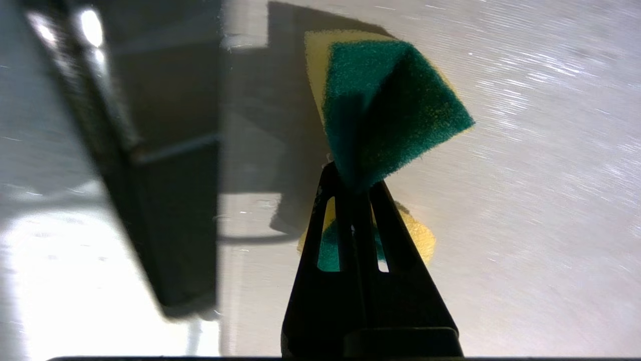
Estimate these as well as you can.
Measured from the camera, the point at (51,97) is 13 centimetres away.
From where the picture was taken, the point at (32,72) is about 12 centimetres away.
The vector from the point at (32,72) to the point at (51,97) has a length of 1 centimetre.
